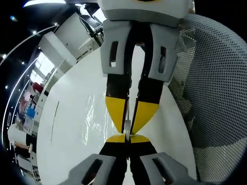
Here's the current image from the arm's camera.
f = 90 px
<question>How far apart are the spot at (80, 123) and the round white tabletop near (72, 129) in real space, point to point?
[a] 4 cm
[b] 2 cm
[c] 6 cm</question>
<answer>[c] 6 cm</answer>
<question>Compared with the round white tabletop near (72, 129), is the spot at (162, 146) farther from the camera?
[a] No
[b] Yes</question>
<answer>[a] No</answer>
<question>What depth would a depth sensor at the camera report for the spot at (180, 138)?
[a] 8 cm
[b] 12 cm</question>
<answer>[b] 12 cm</answer>
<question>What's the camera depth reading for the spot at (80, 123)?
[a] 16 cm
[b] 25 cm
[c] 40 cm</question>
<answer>[b] 25 cm</answer>
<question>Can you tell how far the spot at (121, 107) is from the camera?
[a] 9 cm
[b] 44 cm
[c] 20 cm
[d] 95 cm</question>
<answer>[a] 9 cm</answer>
